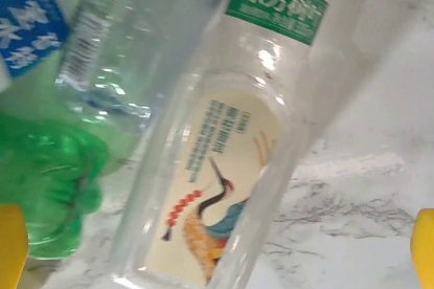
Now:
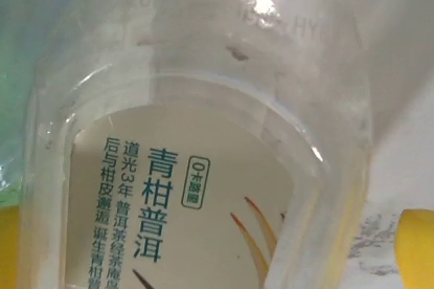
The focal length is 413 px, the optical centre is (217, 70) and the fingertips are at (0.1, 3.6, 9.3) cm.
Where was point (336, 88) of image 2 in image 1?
[300, 97]
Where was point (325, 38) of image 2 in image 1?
[298, 77]
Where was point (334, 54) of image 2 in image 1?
[301, 84]
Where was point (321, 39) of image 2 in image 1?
[297, 77]
